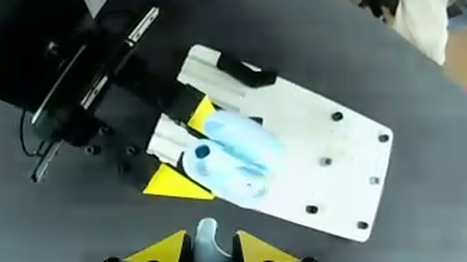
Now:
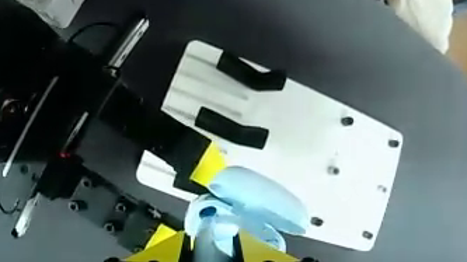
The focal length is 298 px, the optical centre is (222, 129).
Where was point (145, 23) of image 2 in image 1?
[155, 10]
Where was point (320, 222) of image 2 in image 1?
[315, 209]
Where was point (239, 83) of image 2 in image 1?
[236, 81]
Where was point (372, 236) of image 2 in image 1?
[367, 226]
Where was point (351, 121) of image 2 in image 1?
[340, 116]
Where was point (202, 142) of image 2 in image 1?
[197, 94]
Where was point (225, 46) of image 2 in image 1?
[223, 50]
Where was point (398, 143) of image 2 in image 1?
[389, 138]
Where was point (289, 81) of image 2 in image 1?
[280, 79]
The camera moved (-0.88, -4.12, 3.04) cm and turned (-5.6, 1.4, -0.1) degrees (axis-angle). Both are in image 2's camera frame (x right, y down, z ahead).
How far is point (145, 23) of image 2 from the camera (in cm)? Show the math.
Match in image 1: (155, 10)
Lens distortion: too large to triangulate
Depth ≈ 14.3 cm
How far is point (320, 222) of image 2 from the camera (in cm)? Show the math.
Match in image 1: (315, 209)
Lens distortion: too large to triangulate
Depth ≈ 30.3 cm
